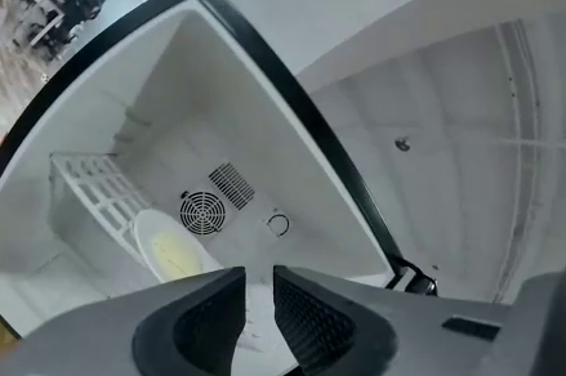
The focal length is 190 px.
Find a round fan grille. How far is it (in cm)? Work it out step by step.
Location: (201, 213)
Edge pixels: (179, 213), (226, 213)
Apparent span = 226 − 179 = 47 px
Real span ≈ 8.4 cm
Depth = focal length × real span ÷ apparent span = 190 × 8.4 ÷ 47 = 34.0 cm
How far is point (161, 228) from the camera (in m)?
0.239
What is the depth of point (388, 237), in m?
0.195
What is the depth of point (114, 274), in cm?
29.6
